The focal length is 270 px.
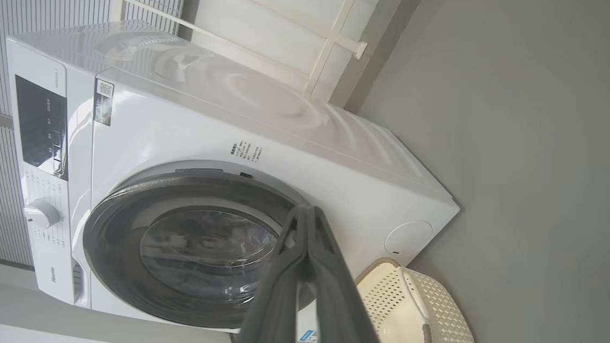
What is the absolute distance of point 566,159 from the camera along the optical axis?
0.431 m

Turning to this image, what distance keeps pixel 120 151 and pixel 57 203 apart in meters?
0.190

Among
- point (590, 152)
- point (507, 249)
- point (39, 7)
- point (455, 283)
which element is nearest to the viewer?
point (590, 152)

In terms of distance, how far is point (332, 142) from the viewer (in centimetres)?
55.5

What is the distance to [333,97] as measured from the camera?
4.445 feet

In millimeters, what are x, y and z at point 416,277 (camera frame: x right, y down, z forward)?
(223, 213, 519)

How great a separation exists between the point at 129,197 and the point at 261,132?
0.229 meters

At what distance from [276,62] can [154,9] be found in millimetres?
534

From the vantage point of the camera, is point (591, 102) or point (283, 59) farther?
point (283, 59)

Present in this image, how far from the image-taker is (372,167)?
53.1cm

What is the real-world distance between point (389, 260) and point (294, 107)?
1.376ft

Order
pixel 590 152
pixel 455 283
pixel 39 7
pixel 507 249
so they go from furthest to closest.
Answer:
1. pixel 39 7
2. pixel 455 283
3. pixel 507 249
4. pixel 590 152

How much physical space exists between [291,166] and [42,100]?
391 mm

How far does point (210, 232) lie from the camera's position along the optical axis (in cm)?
52.0

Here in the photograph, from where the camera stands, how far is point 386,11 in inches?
45.22

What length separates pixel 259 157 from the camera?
17.51 inches

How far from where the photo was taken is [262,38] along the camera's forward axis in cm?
122.4

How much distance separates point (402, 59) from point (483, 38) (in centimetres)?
37.1

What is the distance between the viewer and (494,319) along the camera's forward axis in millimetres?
434

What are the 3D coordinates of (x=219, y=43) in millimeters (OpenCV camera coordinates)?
(-382, -572, 1213)

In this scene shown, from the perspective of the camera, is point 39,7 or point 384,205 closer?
point 384,205

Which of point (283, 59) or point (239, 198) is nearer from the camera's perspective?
point (239, 198)

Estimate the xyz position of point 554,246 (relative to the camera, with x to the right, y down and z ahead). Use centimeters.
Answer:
(38.7, 11.5, 39.8)
